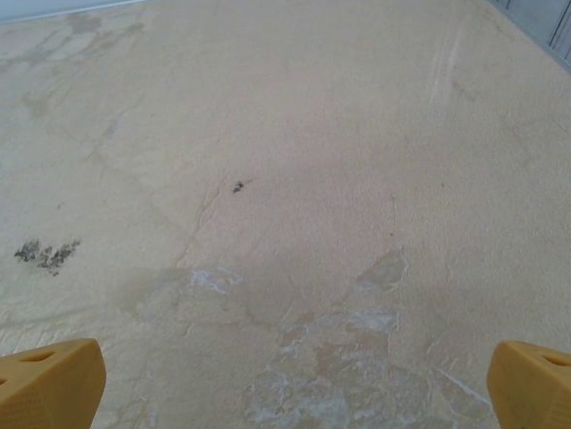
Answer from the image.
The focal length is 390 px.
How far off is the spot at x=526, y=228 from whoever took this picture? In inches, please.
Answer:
6.9 inches
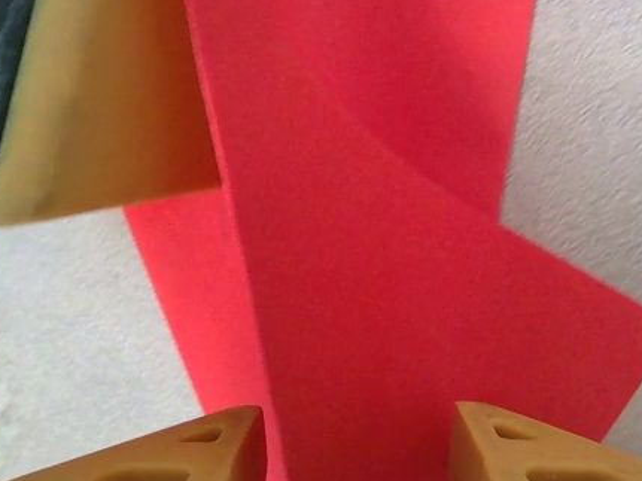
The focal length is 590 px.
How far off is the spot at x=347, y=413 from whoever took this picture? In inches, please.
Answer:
3.9 inches
